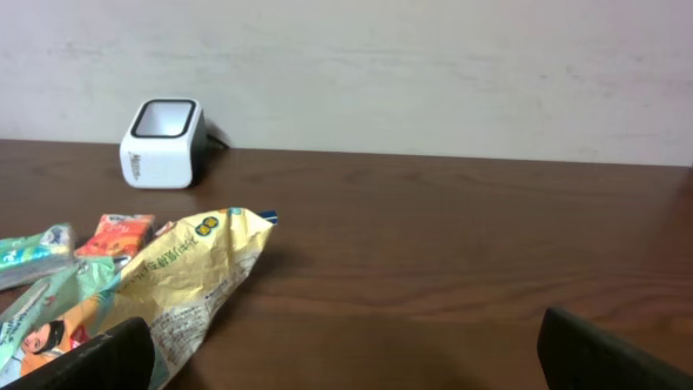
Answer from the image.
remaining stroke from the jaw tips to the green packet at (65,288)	15.7 centimetres
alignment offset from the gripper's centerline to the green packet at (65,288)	20.3 centimetres to the left, 9.8 centimetres down
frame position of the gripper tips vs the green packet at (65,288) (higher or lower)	lower
